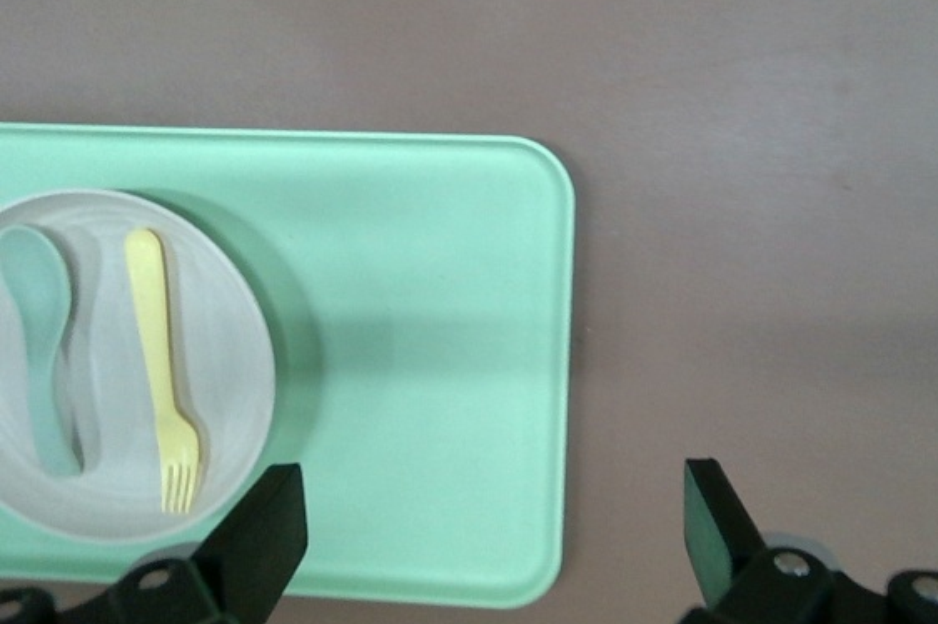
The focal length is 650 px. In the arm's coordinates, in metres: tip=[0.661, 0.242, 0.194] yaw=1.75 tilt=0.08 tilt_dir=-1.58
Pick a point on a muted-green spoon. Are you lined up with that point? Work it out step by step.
Muted-green spoon: at (30, 261)
Going straight down, the gripper lands at: (542, 312)
Offset right in the picture ≈ -0.277 m
Offset up in the picture ≈ 0.032 m
Picture right, in the arm's axes = (cos(yaw), sin(yaw)) = (cos(1.75), sin(1.75)) = (-0.178, 0.984)
Picture up, in the arm's axes = (-sin(yaw), cos(yaw)) = (-0.984, -0.178)
Move = offset right · picture right + offset up · picture up = -0.277 · (-0.178, 0.984) + 0.032 · (-0.984, -0.178) = (0.018, -0.278) m
New position = tip + move = (0.661, 0.242) + (0.018, -0.278) = (0.679, -0.036) m
Length of the move = √(0.018² + (-0.278)²) = 0.279 m
Lined up (within 0.02 m)? 0.279 ≥ 0.02, so no
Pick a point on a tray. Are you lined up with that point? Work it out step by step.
Tray: at (403, 259)
Going straight down, the gripper lands at: (542, 312)
Offset right in the picture ≈ -0.075 m
Offset up in the picture ≈ 0.030 m
Picture right, in the arm's axes = (cos(yaw), sin(yaw)) = (cos(1.75), sin(1.75)) = (-0.178, 0.984)
Picture up, in the arm's axes = (-sin(yaw), cos(yaw)) = (-0.984, -0.178)
Move = offset right · picture right + offset up · picture up = -0.075 · (-0.178, 0.984) + 0.030 · (-0.984, -0.178) = (-0.016, -0.079) m
New position = tip + move = (0.661, 0.242) + (-0.016, -0.079) = (0.645, 0.163) m
Length of the move = √((-0.016)² + (-0.079)²) = 0.081 m
Lined up (within 0.02 m)? 0.081 ≥ 0.02, so no
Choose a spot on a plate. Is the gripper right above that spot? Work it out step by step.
Plate: at (224, 359)
Going straight down, the gripper lands at: (542, 312)
Offset right in the picture ≈ -0.179 m
Offset up in the picture ≈ -0.027 m
Picture right, in the arm's axes = (cos(yaw), sin(yaw)) = (cos(1.75), sin(1.75)) = (-0.178, 0.984)
Picture up, in the arm's axes = (-sin(yaw), cos(yaw)) = (-0.984, -0.178)
Move = offset right · picture right + offset up · picture up = -0.179 · (-0.178, 0.984) + (-0.027) · (-0.984, -0.178) = (0.058, -0.171) m
New position = tip + move = (0.661, 0.242) + (0.058, -0.171) = (0.719, 0.071) m
Length of the move = √(0.058² + (-0.171)²) = 0.181 m
Lined up (within 0.02 m)? 0.181 ≥ 0.02, so no
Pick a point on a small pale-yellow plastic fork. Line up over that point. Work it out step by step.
Small pale-yellow plastic fork: at (176, 436)
Going straight down, the gripper lands at: (542, 312)
Offset right in the picture ≈ -0.207 m
Offset up in the picture ≈ -0.069 m
Picture right, in the arm's axes = (cos(yaw), sin(yaw)) = (cos(1.75), sin(1.75)) = (-0.178, 0.984)
Picture up, in the arm's axes = (-sin(yaw), cos(yaw)) = (-0.984, -0.178)
Move = offset right · picture right + offset up · picture up = -0.207 · (-0.178, 0.984) + (-0.069) · (-0.984, -0.178) = (0.105, -0.191) m
New position = tip + move = (0.661, 0.242) + (0.105, -0.191) = (0.766, 0.051) m
Length of the move = √(0.105² + (-0.191)²) = 0.218 m
Lined up before the move (within 0.02 m)? 0.218 ≥ 0.02, so no
